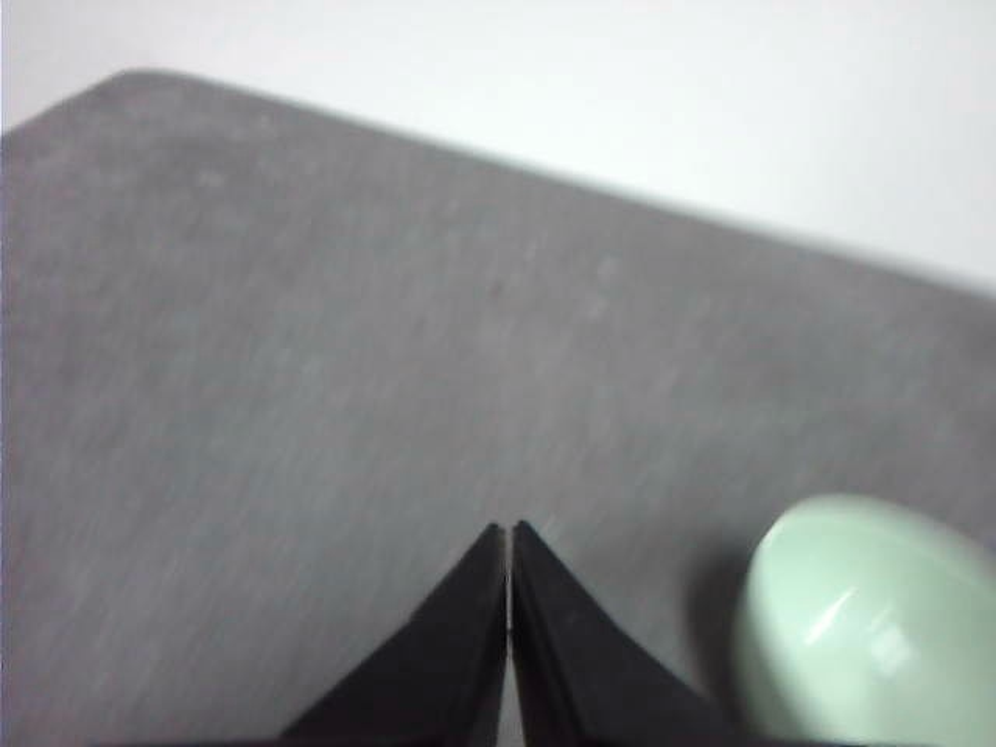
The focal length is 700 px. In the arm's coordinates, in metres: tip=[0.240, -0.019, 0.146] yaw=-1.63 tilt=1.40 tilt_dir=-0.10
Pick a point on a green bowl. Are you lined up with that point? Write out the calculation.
Green bowl: pixel (866, 626)
Where the gripper would land, going straight down: below the image
Gap right in the image ≈ 0.187 m
Gap up in the image ≈ 0.119 m
Image right, in the arm's axes = (cos(yaw), sin(yaw)) = (cos(-1.63), sin(-1.63)) = (-0.059, -0.998)
Image up, in the arm's axes = (-sin(yaw), cos(yaw)) = (0.998, -0.059)
Move = gap right * image right + gap up * image up = 0.187 * (-0.059, -0.998) + 0.119 * (0.998, -0.059) = (0.108, -0.194) m
Target = tip + move = (0.240, -0.019) + (0.108, -0.194) = (0.348, -0.213) m
Distance to move = sqrt(0.108^2 + (-0.194)^2) = 0.222 m
Lined up (within 0.02 m)? 0.222 >= 0.02, so no
